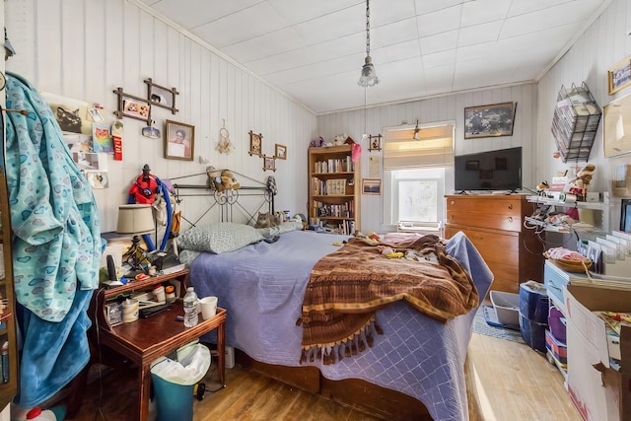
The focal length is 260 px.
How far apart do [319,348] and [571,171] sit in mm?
2639

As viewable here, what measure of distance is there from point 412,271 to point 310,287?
1.95ft

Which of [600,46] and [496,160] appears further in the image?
[496,160]

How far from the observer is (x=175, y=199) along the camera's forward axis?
2211mm

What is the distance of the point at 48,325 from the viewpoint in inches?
42.3

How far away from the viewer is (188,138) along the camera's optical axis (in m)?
2.36

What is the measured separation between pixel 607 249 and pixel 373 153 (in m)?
2.99

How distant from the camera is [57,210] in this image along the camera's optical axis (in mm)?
1066

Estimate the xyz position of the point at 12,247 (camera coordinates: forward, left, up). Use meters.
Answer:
(1.00, 1.16, -0.14)

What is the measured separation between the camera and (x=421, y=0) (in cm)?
191

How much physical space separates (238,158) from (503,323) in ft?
10.5

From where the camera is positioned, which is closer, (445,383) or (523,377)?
(445,383)

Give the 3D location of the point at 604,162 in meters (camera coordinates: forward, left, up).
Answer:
(1.99, -2.22, 0.37)

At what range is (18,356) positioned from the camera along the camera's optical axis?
100 centimetres

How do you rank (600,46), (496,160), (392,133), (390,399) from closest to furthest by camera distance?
(390,399)
(600,46)
(496,160)
(392,133)

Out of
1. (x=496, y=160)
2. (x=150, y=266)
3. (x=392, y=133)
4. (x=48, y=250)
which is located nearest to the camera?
(x=48, y=250)

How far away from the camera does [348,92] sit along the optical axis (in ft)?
12.0

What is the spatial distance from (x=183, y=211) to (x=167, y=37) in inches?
58.0

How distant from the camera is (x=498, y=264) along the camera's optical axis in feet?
9.71

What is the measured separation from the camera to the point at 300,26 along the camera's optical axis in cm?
222

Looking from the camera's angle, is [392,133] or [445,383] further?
[392,133]

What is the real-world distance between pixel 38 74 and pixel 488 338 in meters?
3.75

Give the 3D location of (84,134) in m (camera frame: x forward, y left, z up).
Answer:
(1.68, 1.50, 0.49)
